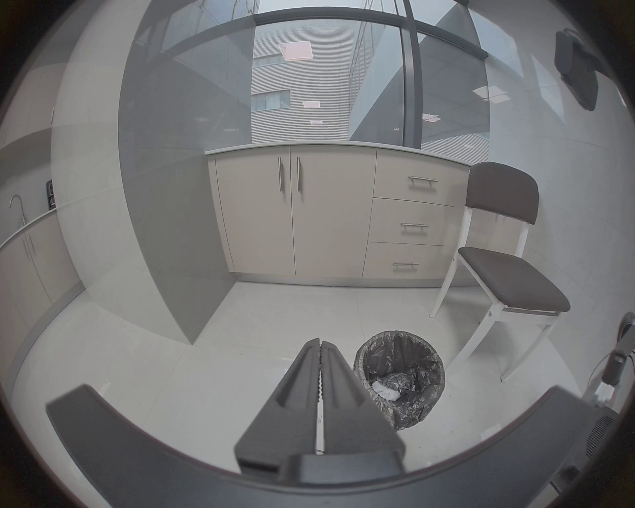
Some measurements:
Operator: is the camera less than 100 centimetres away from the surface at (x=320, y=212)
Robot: Yes
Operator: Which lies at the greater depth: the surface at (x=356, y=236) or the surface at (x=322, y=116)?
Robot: The surface at (x=322, y=116)
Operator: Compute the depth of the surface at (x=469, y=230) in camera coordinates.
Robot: 76.8 centimetres
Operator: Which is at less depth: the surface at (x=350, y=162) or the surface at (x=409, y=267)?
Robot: The surface at (x=350, y=162)
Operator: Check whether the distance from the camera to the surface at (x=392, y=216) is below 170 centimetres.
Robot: Yes
